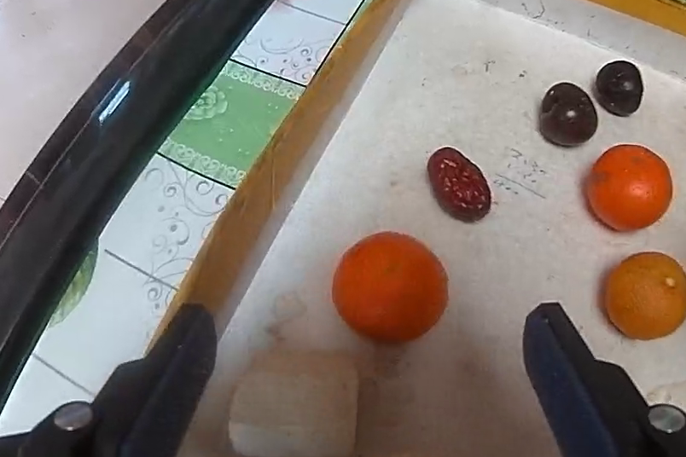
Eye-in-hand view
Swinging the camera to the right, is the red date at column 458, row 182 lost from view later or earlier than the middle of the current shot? later
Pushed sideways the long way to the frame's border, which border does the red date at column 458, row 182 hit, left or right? left
